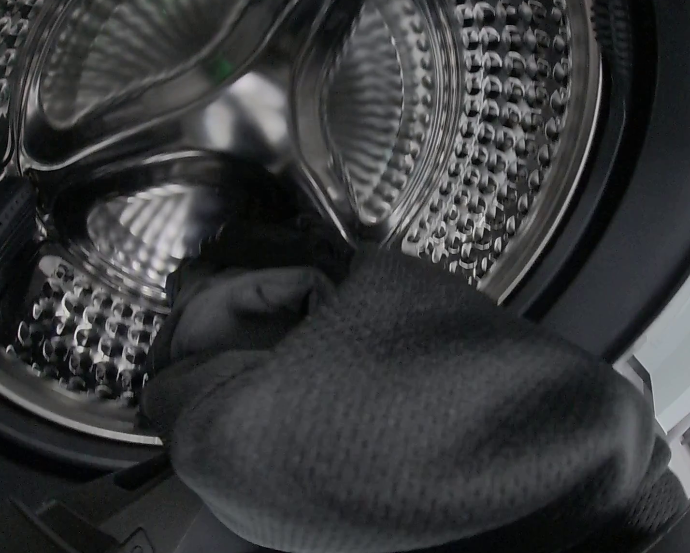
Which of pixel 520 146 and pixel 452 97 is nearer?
pixel 520 146

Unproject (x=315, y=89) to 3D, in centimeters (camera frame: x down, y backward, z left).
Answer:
(-17.4, -20.3, 2.8)

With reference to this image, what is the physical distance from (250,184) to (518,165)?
280 mm

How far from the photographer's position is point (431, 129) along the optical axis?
11.92 inches

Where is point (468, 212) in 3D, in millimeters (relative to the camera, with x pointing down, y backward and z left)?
(-80, -285, -150)

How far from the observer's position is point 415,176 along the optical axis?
1.067 feet

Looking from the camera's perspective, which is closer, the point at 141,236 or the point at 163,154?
the point at 163,154

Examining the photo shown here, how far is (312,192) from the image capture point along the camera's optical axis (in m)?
0.270

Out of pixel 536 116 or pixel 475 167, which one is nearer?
pixel 536 116

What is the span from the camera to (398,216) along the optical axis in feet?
1.137

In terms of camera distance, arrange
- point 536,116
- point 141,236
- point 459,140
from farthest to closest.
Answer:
point 459,140 > point 141,236 > point 536,116

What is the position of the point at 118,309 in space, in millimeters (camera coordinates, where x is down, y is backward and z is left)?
(31, -220, 254)

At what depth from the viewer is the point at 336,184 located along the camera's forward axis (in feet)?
0.943

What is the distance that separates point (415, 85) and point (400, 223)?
7.28 inches

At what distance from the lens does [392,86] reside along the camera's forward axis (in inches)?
10.17

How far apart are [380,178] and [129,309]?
0.353m

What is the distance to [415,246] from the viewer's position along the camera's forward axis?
0.343 meters

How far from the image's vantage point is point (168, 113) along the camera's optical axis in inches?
6.82

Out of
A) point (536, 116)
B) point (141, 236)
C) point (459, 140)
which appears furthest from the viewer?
point (459, 140)

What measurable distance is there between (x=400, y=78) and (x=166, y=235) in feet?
1.063

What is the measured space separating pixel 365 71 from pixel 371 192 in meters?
0.148

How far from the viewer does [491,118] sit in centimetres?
24.0

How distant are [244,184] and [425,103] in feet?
0.817
